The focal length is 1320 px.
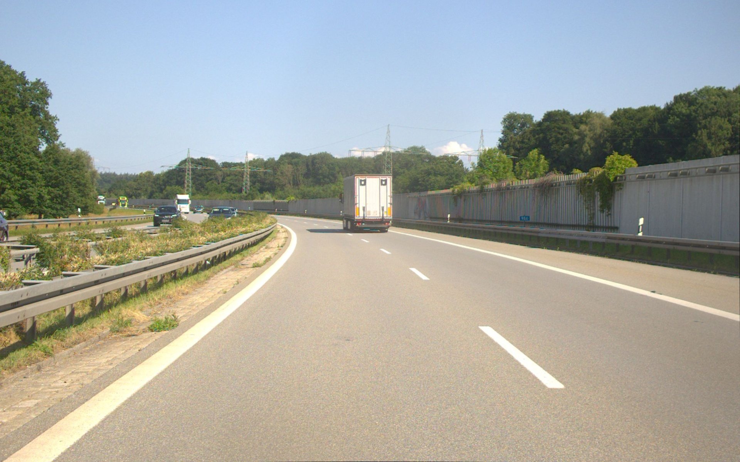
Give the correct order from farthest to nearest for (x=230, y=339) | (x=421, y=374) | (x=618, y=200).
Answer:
(x=618, y=200) > (x=230, y=339) > (x=421, y=374)

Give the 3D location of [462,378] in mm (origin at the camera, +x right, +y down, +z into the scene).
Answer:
(854, 1361, 11858)

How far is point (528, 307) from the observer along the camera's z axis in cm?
2013

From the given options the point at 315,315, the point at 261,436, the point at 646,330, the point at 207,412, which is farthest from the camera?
the point at 315,315

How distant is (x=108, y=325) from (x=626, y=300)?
945 centimetres

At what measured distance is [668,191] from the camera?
45606 millimetres

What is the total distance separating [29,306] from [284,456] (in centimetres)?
483

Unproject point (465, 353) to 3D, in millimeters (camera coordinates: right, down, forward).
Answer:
(1040, 1337, 13971)

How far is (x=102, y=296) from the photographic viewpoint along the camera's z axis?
1539cm

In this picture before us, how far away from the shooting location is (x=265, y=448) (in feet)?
27.8

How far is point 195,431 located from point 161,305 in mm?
11437

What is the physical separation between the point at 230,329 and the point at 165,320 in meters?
2.25

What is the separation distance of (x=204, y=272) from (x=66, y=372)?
50.7 feet

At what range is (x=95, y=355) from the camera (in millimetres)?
14367

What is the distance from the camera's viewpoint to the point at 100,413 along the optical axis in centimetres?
991

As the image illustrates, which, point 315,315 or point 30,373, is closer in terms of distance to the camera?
point 30,373

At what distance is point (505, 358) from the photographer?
1361cm

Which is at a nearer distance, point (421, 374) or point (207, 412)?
point (207, 412)

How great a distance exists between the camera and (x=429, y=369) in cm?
1258

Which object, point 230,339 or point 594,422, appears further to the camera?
point 230,339

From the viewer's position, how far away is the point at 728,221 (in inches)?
1530

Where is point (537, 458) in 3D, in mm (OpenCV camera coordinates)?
(1054, 1438, 8218)

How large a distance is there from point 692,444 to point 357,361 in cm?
503
